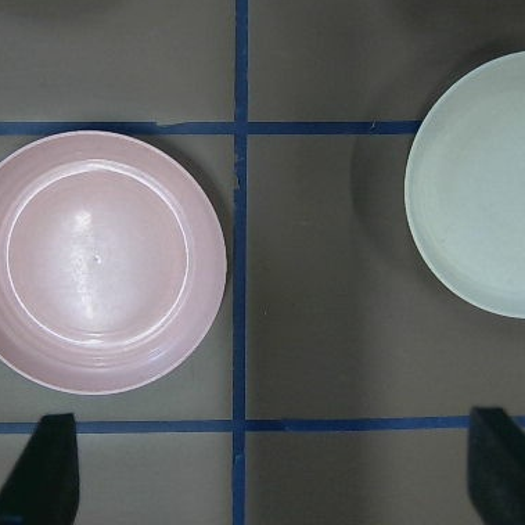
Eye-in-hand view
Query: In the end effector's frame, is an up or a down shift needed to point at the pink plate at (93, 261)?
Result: down
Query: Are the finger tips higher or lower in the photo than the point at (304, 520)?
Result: higher
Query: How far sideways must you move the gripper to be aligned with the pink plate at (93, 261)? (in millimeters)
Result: 112 mm to the left
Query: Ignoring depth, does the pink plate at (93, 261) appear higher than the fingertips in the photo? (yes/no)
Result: yes
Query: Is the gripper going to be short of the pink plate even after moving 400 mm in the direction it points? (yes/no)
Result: no
